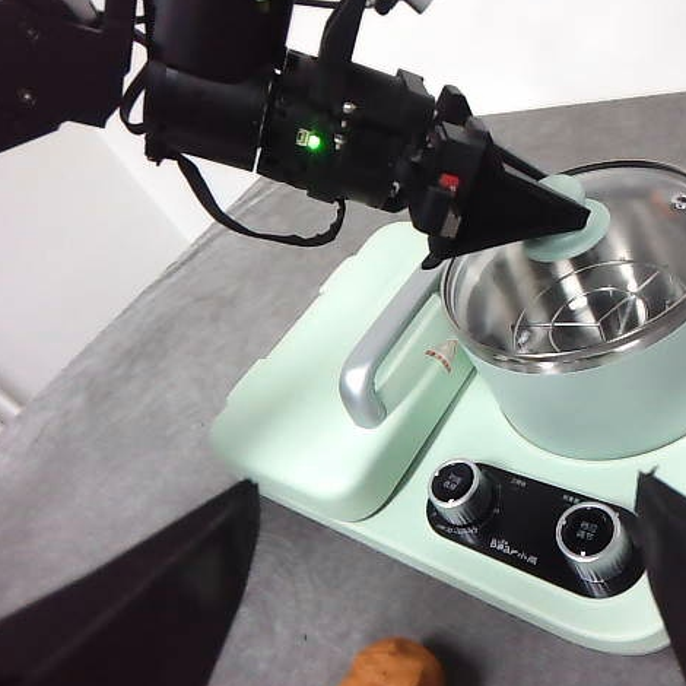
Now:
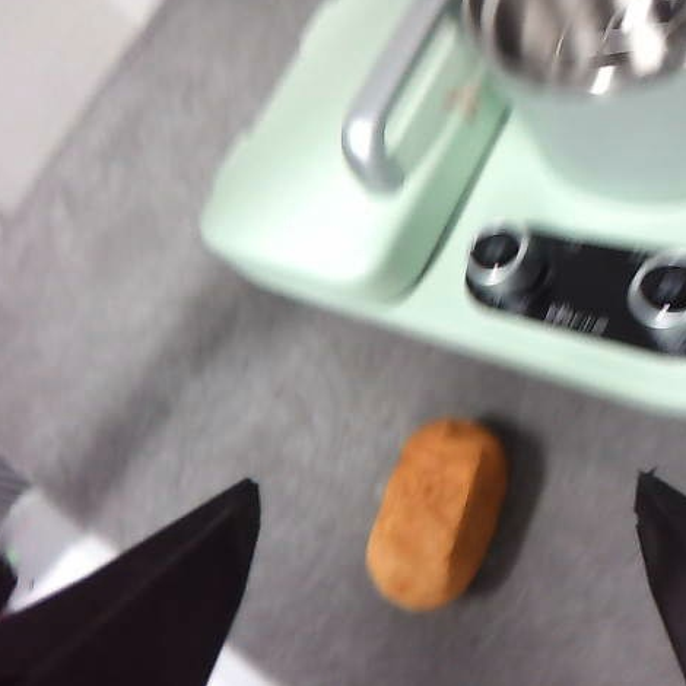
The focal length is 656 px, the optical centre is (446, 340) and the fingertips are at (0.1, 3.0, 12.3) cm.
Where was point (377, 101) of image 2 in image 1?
[372, 351]
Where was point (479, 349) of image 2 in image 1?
[434, 568]
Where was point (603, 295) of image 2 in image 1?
[536, 531]
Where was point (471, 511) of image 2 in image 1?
out of view
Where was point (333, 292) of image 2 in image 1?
[314, 504]
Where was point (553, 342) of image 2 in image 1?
[495, 568]
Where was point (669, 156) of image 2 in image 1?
[592, 422]
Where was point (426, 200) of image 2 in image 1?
[402, 434]
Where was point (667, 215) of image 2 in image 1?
[592, 468]
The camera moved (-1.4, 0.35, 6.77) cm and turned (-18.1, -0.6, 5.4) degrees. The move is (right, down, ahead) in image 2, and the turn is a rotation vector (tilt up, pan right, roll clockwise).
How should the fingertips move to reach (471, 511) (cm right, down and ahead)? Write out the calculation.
In image 1: out of view, so can't triangulate
Depth ≈ 30.6 cm
Right of the camera = (x - centre x) · depth / focal length = (471 - 446) · 30.6 / 656 = 1.2 cm
Down from the camera = (y - centre y) · depth / focal length = (511 - 340) · 30.6 / 656 = 8.0 cm
Offset = (right, down, depth) - fingertips = (1.2, 8.0, 30.6) - (0.1, 3.0, 12.3) = (1.1, 5.0, 18.3) cm
Would closing now pinch that exact spot? no
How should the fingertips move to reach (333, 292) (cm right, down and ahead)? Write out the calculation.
In image 1: (314, 504)
Lens distortion: small, but the point shifts too little to triangulate reliably
Depth ≈ 36.3 cm
Right of the camera = (x - centre x) · depth / focal length = (333 - 446) · 36.3 / 656 = -6.3 cm
Down from the camera = (y - centre y) · depth / focal length = (292 - 340) · 36.3 / 656 = -2.7 cm
Offset = (right, down, depth) - fingertips = (-6.3, -2.7, 36.3) - (0.1, 3.0, 12.3) = (-6.4, -5.7, 24.0) cm
Would closing now pinch that exact spot? no
